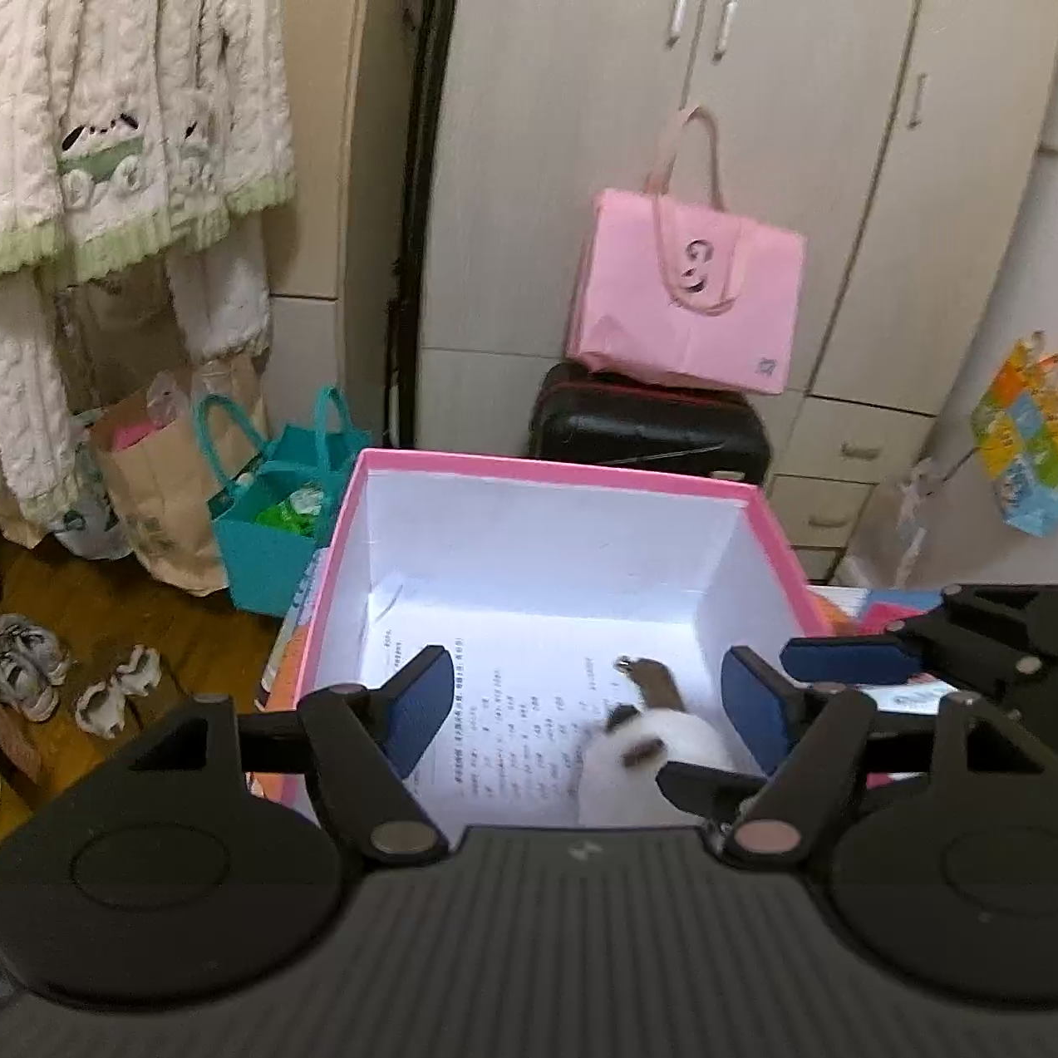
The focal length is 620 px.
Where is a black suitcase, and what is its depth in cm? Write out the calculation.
Position in the image: (590, 418)
Endpoints: (533, 407), (764, 434)
Size in the image = √((764 − 533)² + (434 − 407)²) = 233 px
Real size ≈ 34.8 cm
Distance = focal length × real size / size in the image = 620 × 34.8 / 233 = 92.6 cm
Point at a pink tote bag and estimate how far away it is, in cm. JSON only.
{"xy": [687, 294], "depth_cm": 83.9}
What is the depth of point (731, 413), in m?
0.916
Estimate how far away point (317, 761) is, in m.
0.075
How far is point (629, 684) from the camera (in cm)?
33.7
